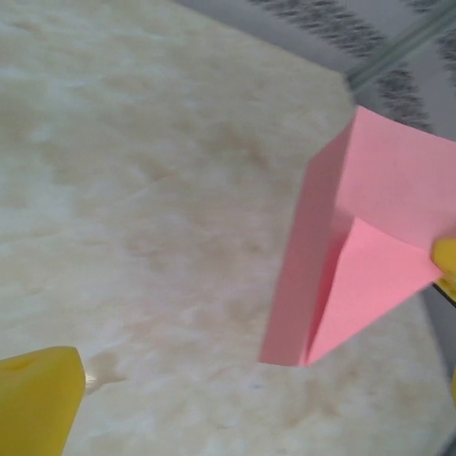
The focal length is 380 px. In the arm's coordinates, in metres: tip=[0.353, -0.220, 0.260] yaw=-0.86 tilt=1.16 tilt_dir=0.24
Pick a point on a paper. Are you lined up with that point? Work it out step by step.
Paper: at (389, 189)
Spot straight below the gripper: (3, 405)
Offset right in the picture: about 0.123 m
Offset up in the picture: about 0.123 m
Picture right, in the arm's axes = (cos(yaw), sin(yaw)) = (cos(-0.86), sin(-0.86)) = (0.652, -0.758)
Picture up, in the arm's axes = (-sin(yaw), cos(yaw)) = (0.758, 0.652)
Move = offset right * picture right + offset up * picture up = 0.123 * (0.652, -0.758) + 0.123 * (0.758, 0.652) = (0.173, -0.013) m
Goal = tip + move = (0.353, -0.220) + (0.173, -0.013) = (0.526, -0.233) m
Length of the move = sqrt(0.173^2 + (-0.013)^2) = 0.173 m
Lined up (within 0.02 m)? 0.173 >= 0.02, so no
